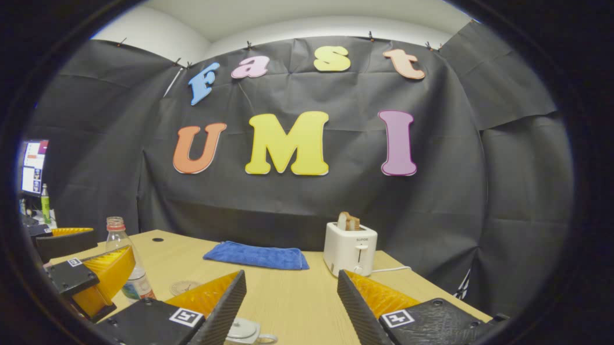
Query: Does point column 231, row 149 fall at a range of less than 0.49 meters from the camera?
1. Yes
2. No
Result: 2.
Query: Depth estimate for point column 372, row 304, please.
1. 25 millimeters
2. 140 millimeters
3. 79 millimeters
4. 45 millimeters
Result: 3.
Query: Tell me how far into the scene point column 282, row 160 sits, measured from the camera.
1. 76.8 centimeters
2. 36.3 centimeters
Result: 1.
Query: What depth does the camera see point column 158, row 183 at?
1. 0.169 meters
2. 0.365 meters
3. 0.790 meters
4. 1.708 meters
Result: 3.
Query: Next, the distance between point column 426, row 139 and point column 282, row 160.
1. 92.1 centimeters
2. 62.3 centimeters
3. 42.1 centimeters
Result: 2.
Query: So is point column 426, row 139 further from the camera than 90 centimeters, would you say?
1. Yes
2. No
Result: 2.
